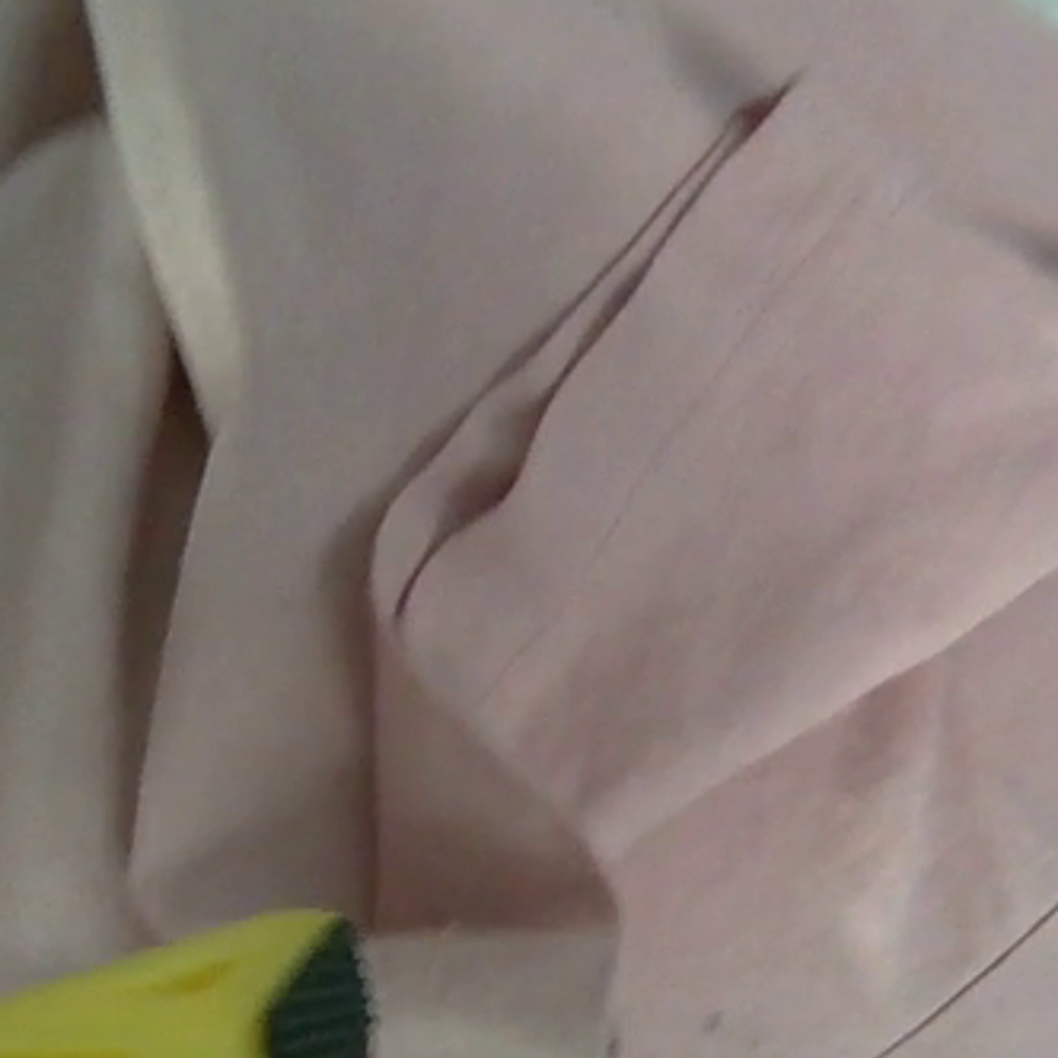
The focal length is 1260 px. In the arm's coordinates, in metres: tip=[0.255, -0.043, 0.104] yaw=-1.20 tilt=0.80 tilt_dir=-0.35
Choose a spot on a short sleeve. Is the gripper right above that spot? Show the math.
Short sleeve: pixel (791, 501)
Going straight down, the gripper lands at: (340, 843)
Error right in the picture ≈ 0.068 m
Error up in the picture ≈ 0.050 m
Picture right, in the arm's axes = (cos(yaw), sin(yaw)) = (cos(-1.20), sin(-1.20)) = (0.362, -0.932)
Picture up, in the arm's axes = (-sin(yaw), cos(yaw)) = (0.932, 0.362)
Move = error right × picture right + error up × picture up = 0.068 × (0.362, -0.932) + 0.050 × (0.932, 0.362) = (0.071, -0.045) m
New position = tip + move = (0.255, -0.043) + (0.071, -0.045) = (0.326, -0.088) m
Distance to move = √(0.071² + (-0.045)²) = 0.084 m
Lined up (within 0.02 m)? 0.084 ≥ 0.02, so no
